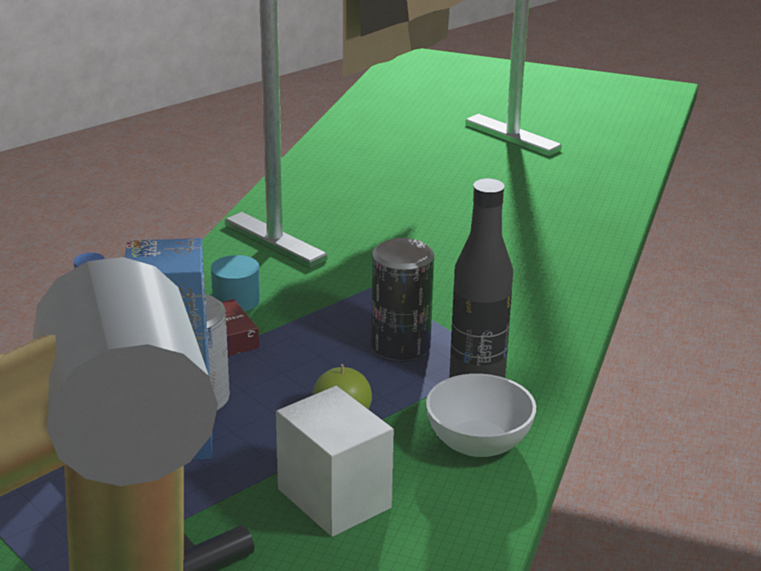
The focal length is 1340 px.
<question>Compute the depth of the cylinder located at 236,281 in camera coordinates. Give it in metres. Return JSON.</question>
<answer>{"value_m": 1.53}</answer>
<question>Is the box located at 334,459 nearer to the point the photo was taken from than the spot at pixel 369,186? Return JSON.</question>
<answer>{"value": true}</answer>
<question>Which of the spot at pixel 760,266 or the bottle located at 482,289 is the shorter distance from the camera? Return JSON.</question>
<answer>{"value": "bottle located at 482,289"}</answer>
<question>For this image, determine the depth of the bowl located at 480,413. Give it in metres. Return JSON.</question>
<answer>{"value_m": 1.36}</answer>
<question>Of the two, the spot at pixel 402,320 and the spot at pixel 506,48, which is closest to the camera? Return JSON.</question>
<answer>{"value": "spot at pixel 402,320"}</answer>
